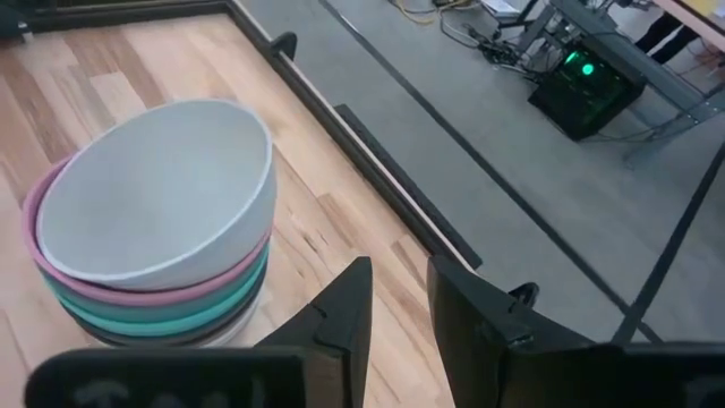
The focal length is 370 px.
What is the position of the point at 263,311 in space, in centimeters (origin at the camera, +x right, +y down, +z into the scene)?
(-11.7, 12.3, 42.9)

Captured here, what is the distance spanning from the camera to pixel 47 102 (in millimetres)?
482

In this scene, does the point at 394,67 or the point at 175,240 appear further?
the point at 394,67

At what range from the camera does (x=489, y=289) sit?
0.265 ft

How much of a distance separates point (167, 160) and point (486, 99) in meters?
2.563

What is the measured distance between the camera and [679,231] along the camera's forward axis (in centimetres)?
238.3

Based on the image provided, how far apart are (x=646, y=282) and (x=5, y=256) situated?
2.568 m

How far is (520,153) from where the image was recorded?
90.47 inches

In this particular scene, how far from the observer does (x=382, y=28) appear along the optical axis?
2616 mm

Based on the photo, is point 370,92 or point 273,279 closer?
point 273,279

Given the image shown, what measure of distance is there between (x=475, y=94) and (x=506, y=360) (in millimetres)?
2686

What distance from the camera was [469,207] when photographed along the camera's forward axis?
6.199ft

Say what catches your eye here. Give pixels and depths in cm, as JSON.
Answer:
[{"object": "white bowl", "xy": [159, 194], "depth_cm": 28.4}]

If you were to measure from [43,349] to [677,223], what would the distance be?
3.176 meters

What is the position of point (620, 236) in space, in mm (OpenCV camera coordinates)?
(1526, 179, 2166)

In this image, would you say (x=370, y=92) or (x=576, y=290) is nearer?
(x=576, y=290)

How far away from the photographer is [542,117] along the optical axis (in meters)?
2.625

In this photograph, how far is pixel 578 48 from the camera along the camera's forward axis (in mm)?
2373
